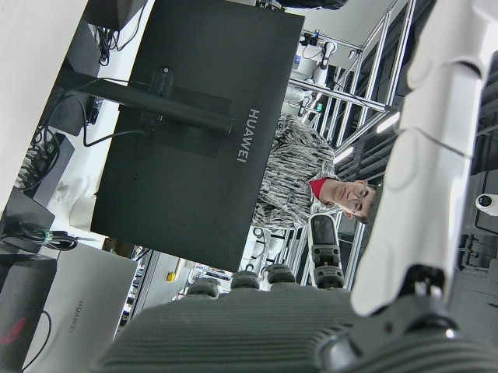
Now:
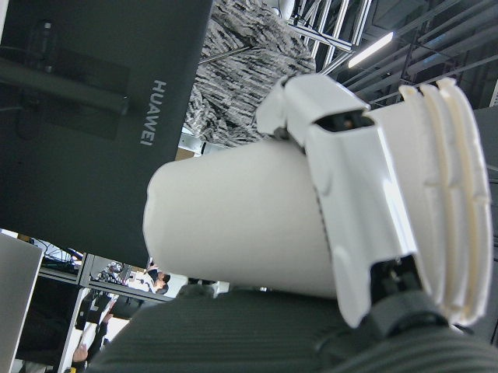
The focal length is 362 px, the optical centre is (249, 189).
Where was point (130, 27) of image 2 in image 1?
[231, 69]
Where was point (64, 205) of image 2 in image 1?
[170, 214]
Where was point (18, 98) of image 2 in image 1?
[138, 126]
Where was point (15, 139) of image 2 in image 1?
[133, 159]
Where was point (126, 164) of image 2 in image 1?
[224, 178]
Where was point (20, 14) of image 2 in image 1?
[145, 62]
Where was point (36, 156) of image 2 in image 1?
[149, 172]
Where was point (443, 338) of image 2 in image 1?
on the gripper
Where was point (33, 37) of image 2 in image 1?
[154, 79]
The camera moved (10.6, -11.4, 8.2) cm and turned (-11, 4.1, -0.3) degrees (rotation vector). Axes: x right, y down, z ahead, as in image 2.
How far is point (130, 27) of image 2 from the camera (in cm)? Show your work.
Same point in image 1: (231, 69)
Lens distortion: small
With the camera's turn undone = (231, 69) rotated by (11, -4.1, 0.3) degrees = (203, -16)
Parallax in x = 203 − 130 = 73 px
Pixels from centre = 203 − 249 = -46 px
Depth = (focal length × move right − pixels from centre × move ahead) / parallax = (362 × 10.6 − (-46) × 8.2) / 73 = (3837.2 − (-377.2)) / 73 = 4214.4 / 73 = 57.7 cm
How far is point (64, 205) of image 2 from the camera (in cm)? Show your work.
Same point in image 1: (170, 214)
Lens distortion: small
With the camera's turn undone = (170, 214) rotated by (11, -4.1, 0.3) degrees = (142, 144)
Parallax in x = 142 − 64 = 78 px
Pixels from centre = 142 − 249 = -107 px
Depth = (focal length × move right − pixels from centre × move ahead) / parallax = (362 × 10.6 − (-107) × 8.2) / 78 = (3837.2 − (-877.4)) / 78 = 4714.6 / 78 = 60.4 cm
